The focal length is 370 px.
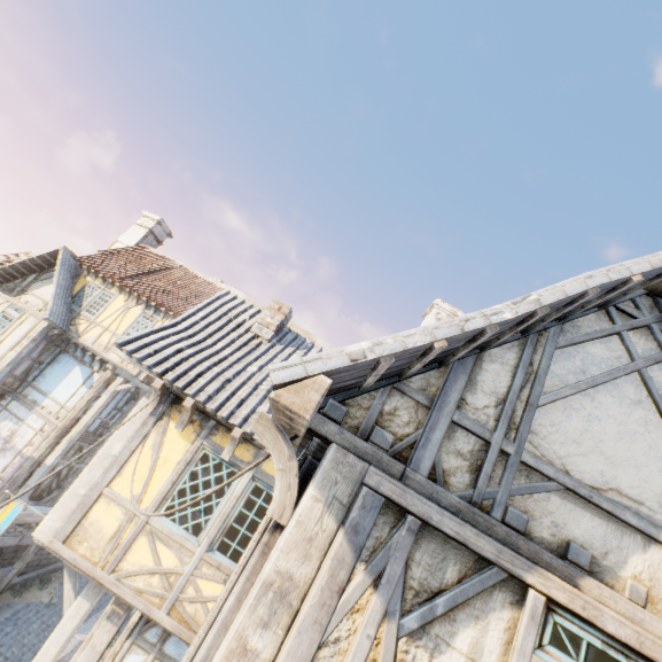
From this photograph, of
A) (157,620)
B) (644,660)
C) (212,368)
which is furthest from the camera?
(212,368)

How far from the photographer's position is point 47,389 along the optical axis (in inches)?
604

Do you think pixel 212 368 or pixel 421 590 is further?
pixel 212 368

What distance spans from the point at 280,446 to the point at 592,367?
8.97 ft

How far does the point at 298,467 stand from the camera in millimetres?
2723

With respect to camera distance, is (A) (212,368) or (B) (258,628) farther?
(A) (212,368)

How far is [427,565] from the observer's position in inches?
92.8

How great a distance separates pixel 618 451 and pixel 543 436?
0.64m

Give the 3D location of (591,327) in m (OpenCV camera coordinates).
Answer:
(2.38, -0.03, 3.32)

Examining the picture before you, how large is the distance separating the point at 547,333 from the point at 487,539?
5.99ft

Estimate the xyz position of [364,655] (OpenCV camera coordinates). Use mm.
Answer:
(191, 1858, 2116)

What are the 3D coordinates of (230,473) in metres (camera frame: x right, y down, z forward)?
(-1.79, 2.54, 6.58)

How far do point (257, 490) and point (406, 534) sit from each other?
4770 mm

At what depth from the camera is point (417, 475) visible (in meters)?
2.61

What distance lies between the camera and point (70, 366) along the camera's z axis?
1578 cm

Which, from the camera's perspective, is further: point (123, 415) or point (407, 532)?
point (123, 415)

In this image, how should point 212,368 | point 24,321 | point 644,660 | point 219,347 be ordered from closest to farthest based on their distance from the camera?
point 644,660 → point 212,368 → point 219,347 → point 24,321

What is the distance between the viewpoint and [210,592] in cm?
591

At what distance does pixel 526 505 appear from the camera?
2.67 meters

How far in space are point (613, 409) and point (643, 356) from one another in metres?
0.66

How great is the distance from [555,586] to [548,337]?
6.07 feet

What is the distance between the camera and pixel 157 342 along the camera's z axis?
23.8 feet

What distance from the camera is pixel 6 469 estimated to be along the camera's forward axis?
14.0m
